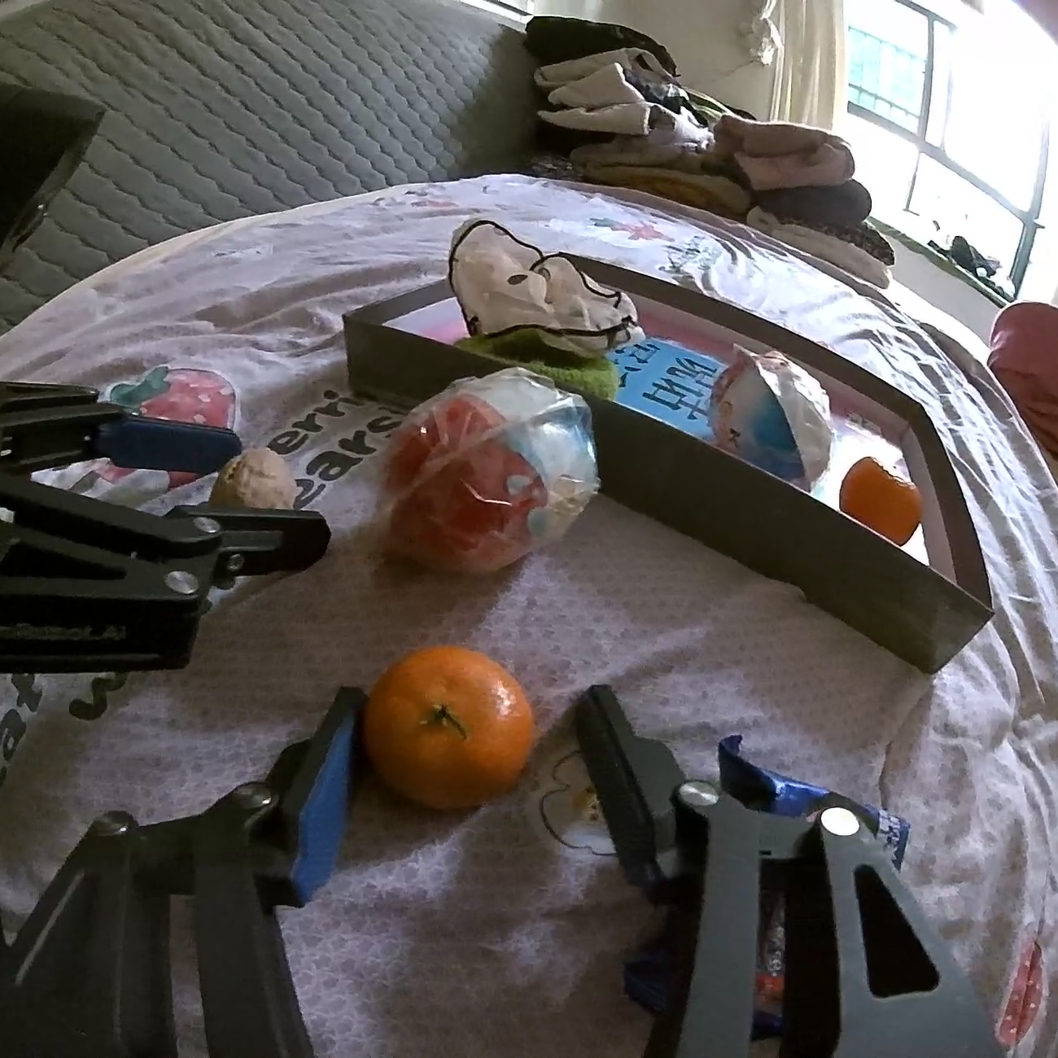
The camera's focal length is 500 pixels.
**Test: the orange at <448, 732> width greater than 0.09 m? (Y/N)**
N

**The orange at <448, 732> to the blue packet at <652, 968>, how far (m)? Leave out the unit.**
0.066

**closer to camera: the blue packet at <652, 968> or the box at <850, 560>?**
blue packet

